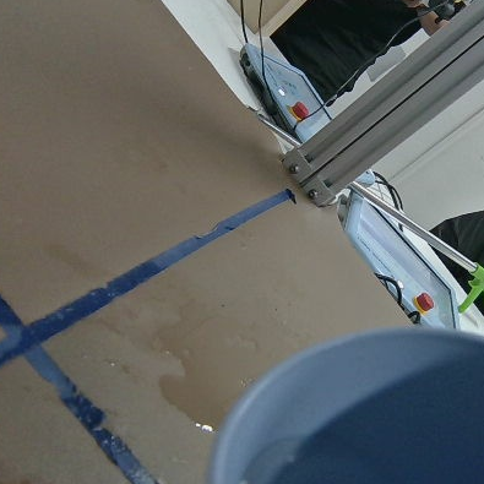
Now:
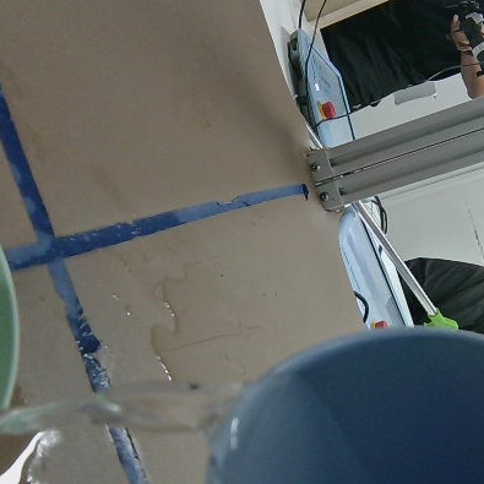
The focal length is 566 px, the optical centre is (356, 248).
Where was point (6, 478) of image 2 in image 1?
out of view
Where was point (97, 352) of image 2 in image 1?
[104, 422]
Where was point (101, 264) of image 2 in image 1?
[83, 335]
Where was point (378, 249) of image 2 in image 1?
[397, 227]
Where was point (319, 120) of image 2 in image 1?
[294, 123]
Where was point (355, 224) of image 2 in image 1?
[366, 210]
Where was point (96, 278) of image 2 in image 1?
[82, 351]
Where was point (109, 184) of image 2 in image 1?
[70, 256]
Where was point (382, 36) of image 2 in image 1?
[333, 20]
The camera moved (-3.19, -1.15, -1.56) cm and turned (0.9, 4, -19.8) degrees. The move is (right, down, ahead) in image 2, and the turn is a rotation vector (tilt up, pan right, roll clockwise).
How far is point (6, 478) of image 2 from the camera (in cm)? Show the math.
In image 1: out of view, so can't triangulate
Depth ≈ 20.3 cm
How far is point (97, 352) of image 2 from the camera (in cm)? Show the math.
In image 1: (104, 422)
Lens distortion: small
With the camera's turn undone = (104, 422) rotated by (-0.9, -4, 19.8) degrees = (6, 332)
Shift in x = 6 - 97 = -91 px
Pixels from centre = 6 - 356 = -350 px
Depth = (focal length · move right - pixels from centre · move ahead) / shift = (566 · (-3.19) - (-350) · (-1.56)) / (-91) = (-1805.54 - 546) / (-91) = -2351.54 / (-91) = 25.8 cm
